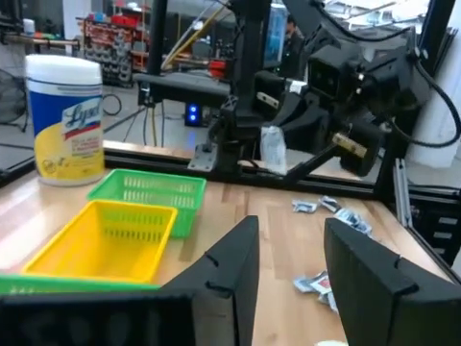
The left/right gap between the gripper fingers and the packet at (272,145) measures 0.2 inches left.
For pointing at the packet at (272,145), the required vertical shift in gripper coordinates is down.
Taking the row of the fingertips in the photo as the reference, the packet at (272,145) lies above it.
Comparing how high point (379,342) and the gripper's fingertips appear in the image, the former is lower.
